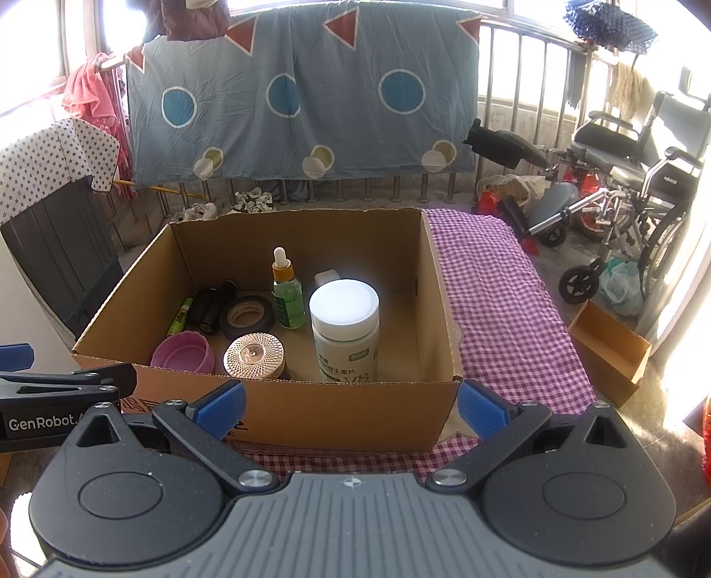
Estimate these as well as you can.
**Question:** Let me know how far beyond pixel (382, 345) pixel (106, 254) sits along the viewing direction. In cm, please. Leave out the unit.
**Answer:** 69.9

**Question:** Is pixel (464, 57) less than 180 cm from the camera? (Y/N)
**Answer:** Y

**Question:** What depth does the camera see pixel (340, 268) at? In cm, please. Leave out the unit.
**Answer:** 37.8

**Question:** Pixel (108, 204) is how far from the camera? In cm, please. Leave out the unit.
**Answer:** 134.1

